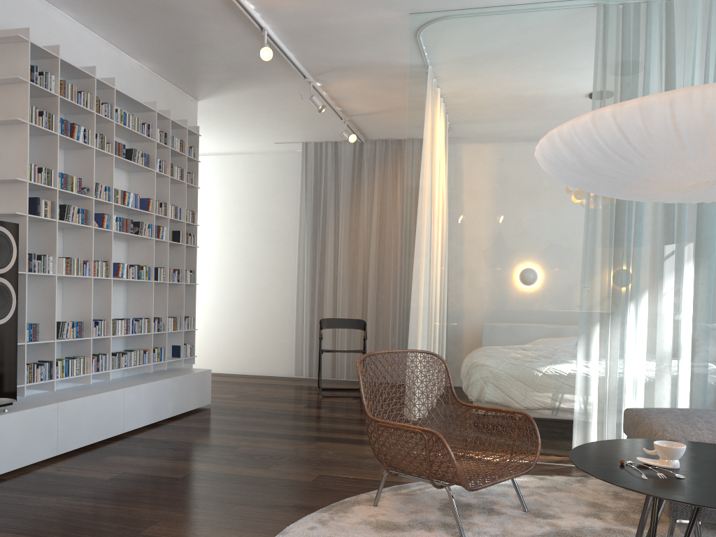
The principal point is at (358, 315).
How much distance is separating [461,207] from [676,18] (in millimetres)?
1603

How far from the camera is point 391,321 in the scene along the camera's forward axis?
6939 millimetres

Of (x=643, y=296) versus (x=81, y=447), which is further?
(x=81, y=447)

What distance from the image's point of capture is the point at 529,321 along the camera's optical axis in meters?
3.77

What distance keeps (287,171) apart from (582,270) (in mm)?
4713

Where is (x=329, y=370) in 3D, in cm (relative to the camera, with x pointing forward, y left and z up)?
(714, 33, -65)

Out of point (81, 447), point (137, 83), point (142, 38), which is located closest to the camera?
point (81, 447)

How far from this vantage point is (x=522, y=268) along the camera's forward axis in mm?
3776

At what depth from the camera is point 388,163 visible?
6.93 meters

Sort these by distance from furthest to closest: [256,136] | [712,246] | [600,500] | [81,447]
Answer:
[256,136]
[81,447]
[712,246]
[600,500]

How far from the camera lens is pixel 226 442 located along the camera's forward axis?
4.10 meters

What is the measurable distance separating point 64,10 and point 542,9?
301 centimetres

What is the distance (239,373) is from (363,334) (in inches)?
83.1

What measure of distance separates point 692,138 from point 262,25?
9.82 ft

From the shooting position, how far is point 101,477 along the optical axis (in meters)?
3.25

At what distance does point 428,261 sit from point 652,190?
1.57 metres

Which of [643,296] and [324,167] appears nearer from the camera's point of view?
[643,296]

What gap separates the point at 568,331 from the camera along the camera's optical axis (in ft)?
12.2

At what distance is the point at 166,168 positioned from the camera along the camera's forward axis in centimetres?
492

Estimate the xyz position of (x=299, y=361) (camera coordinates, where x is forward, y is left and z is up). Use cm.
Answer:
(726, 69, -55)

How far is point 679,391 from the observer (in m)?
3.58

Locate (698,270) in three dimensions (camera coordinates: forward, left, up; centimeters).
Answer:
(355, -195, 25)
